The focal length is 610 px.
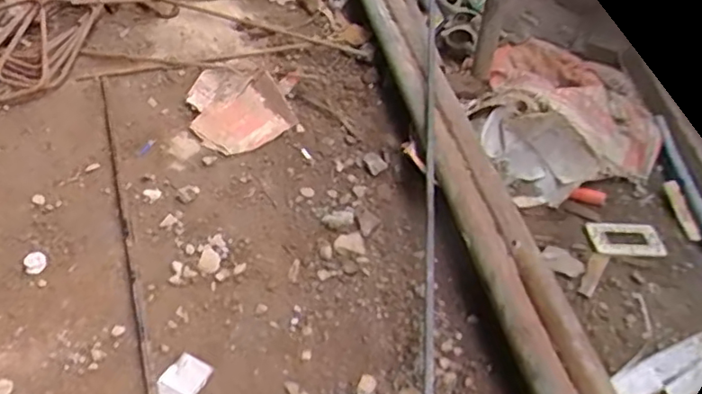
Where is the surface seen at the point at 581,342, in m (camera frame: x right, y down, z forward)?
(0.282, 0.178, 0.744)

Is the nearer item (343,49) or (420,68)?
(420,68)

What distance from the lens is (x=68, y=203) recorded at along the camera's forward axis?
101.3cm

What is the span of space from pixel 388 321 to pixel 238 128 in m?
0.520

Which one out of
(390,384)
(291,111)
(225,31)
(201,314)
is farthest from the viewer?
(225,31)

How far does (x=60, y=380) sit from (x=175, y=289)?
190 millimetres

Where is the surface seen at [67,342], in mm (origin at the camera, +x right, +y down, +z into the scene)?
(-381, 195, 816)

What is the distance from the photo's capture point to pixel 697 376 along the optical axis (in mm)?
819

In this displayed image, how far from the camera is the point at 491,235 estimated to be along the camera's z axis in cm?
87.2

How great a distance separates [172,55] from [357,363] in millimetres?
878

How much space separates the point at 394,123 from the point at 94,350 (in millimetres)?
701

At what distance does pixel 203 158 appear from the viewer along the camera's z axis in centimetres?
111.6

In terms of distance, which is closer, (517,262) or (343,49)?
(517,262)

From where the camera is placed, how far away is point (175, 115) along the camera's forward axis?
3.956 feet

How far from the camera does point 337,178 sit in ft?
3.589

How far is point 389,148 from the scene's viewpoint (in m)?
1.134

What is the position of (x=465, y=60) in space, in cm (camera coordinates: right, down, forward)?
(27.4, -32.6, 145.3)

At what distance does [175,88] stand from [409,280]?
687 millimetres

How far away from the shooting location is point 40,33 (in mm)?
1384

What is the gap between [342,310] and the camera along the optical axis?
2.836ft

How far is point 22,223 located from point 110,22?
731 millimetres

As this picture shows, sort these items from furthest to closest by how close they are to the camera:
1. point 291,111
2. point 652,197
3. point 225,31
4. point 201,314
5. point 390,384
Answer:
1. point 225,31
2. point 291,111
3. point 652,197
4. point 201,314
5. point 390,384

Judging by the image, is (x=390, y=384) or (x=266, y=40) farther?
(x=266, y=40)
